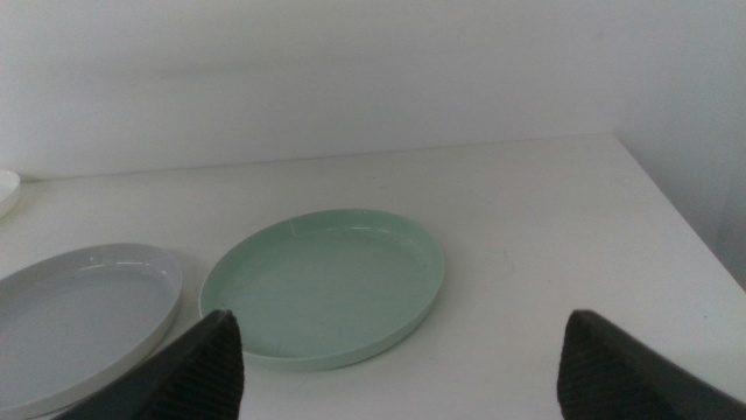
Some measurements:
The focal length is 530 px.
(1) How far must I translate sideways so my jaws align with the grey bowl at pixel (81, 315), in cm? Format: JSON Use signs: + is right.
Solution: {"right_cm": -23.1}
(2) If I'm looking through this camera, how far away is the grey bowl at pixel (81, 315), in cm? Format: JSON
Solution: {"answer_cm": 40.8}
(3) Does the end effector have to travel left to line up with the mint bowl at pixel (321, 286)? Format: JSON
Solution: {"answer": true}
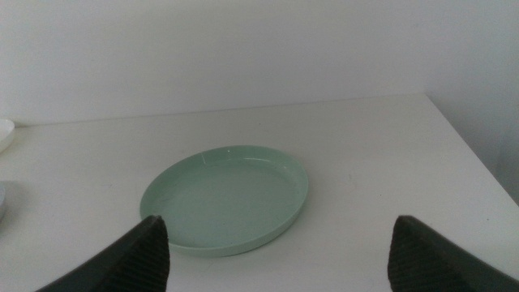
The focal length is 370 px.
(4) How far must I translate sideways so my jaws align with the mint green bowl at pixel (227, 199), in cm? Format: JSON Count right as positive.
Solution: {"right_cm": -4.2}
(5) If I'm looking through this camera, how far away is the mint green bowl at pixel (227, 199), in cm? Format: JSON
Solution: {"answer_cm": 41.0}
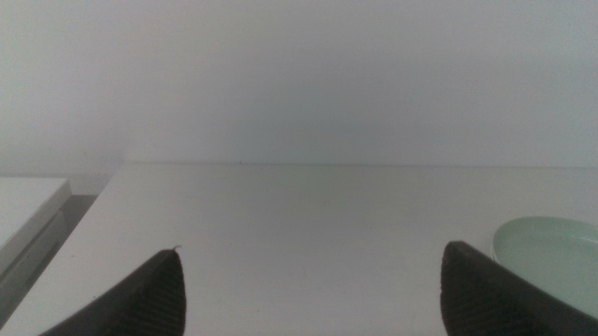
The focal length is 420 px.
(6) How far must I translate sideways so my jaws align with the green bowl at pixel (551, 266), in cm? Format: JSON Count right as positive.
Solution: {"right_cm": 25.3}
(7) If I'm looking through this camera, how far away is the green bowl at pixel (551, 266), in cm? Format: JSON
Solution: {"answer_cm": 43.2}
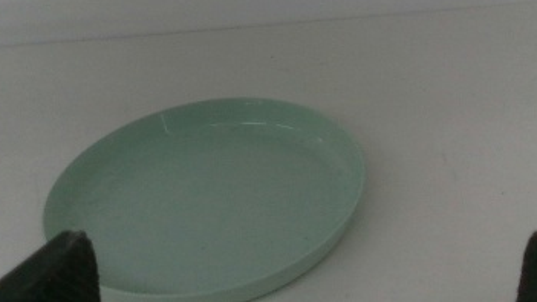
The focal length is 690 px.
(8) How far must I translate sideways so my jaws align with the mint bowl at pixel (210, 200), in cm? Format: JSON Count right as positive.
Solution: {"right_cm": -4.1}
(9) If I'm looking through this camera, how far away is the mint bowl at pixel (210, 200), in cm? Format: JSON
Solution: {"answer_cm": 40.7}
